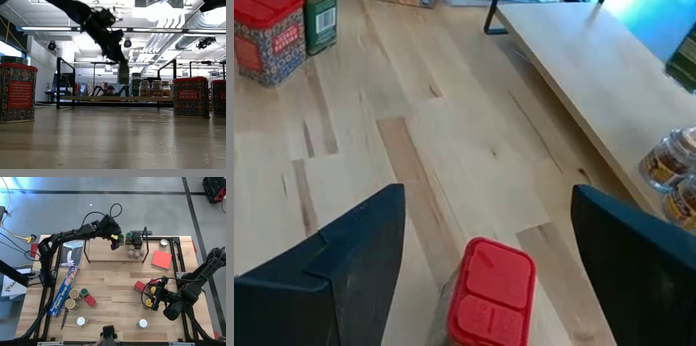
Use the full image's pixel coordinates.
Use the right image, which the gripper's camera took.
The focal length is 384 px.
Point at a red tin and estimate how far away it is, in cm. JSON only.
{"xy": [491, 289], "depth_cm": 23.1}
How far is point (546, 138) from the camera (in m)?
0.446
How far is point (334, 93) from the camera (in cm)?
41.6
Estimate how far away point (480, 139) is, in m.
0.421
